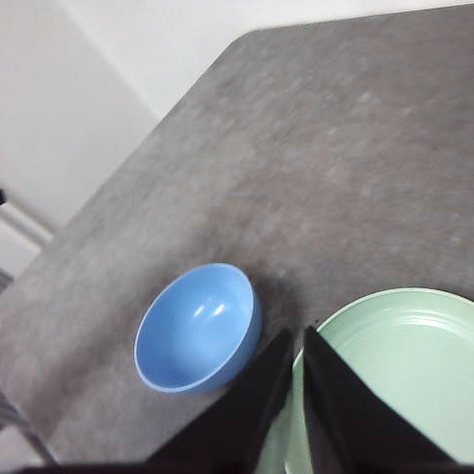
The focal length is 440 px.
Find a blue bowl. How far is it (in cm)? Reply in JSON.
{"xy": [197, 340], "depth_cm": 48.6}
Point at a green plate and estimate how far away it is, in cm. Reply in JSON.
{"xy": [440, 359], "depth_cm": 35.9}
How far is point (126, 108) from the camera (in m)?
1.472
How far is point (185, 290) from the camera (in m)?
0.492
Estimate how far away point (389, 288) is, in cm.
42.2
